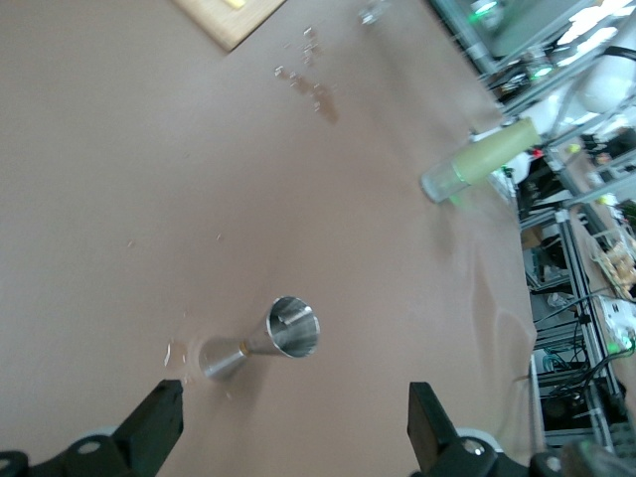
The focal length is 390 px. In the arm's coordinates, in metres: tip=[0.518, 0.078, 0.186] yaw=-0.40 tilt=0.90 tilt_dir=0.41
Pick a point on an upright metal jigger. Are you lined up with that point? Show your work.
Upright metal jigger: at (265, 349)
Spot straight below the gripper: (141, 422)
Offset right in the picture ≈ 0.056 m
Offset up in the picture ≈ 0.048 m
Picture right, in the arm's axes = (cos(yaw), sin(yaw)) = (cos(-0.40), sin(-0.40)) = (0.921, -0.389)
Picture up, in the arm's axes = (-sin(yaw), cos(yaw)) = (0.389, 0.921)
Move = offset right × picture right + offset up × picture up = 0.056 × (0.921, -0.389) + 0.048 × (0.389, 0.921) = (0.070, 0.022) m
Goal = tip + move = (0.518, 0.078) + (0.070, 0.022) = (0.588, 0.100) m
Length of the move = √(0.070² + 0.022²) = 0.073 m
Lined up (within 0.02 m)? 0.073 ≥ 0.02, so no
